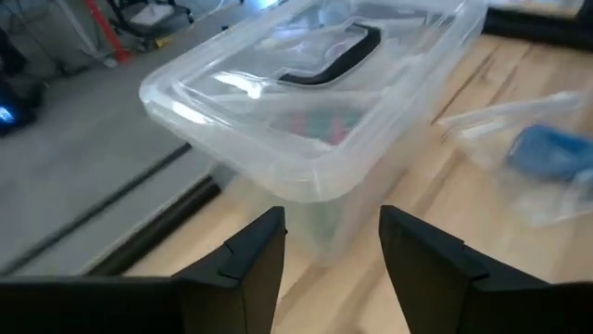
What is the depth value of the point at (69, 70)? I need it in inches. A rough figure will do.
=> 91 in
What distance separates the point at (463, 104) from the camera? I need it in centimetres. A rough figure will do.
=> 42 cm
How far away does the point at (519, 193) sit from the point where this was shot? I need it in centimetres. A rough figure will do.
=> 31 cm
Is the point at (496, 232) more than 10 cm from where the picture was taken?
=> yes
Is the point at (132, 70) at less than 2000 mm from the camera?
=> no
